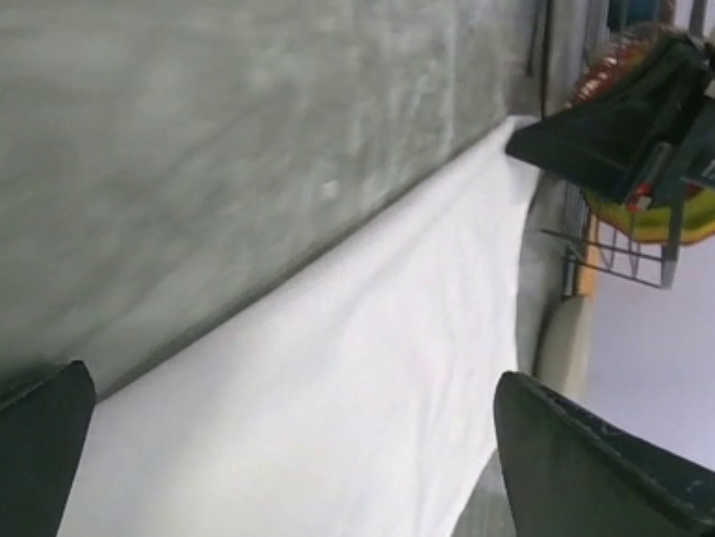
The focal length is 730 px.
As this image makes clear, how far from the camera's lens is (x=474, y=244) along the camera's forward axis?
0.449m

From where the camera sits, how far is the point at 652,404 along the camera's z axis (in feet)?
3.485

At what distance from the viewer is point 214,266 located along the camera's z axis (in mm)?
195

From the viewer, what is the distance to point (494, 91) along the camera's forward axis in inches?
18.33

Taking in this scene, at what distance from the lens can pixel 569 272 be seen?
875mm

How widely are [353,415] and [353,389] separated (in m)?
0.011

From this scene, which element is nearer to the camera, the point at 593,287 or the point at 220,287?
the point at 220,287

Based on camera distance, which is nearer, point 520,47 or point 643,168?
point 643,168

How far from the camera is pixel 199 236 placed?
0.613 feet

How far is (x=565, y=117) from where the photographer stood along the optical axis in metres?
0.482

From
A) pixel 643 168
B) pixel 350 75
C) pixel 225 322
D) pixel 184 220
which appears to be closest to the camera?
pixel 184 220

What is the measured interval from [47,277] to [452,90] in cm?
28.0

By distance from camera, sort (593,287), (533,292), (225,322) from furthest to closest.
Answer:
1. (593,287)
2. (533,292)
3. (225,322)

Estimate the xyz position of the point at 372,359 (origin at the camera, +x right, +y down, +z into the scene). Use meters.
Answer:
(0.006, 0.039, 0.310)

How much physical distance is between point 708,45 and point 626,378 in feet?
2.288

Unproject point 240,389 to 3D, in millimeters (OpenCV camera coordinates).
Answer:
(-35, 36, 212)

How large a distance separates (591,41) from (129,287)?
2.452 ft

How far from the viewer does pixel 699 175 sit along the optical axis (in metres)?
0.468

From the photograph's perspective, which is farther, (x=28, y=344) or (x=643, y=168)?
(x=643, y=168)

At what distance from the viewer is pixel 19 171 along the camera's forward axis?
0.132 meters

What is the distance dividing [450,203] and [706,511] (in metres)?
0.318

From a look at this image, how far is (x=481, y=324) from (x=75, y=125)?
38.3 cm

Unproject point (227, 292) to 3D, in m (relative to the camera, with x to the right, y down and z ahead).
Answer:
(-0.036, 0.007, 0.202)
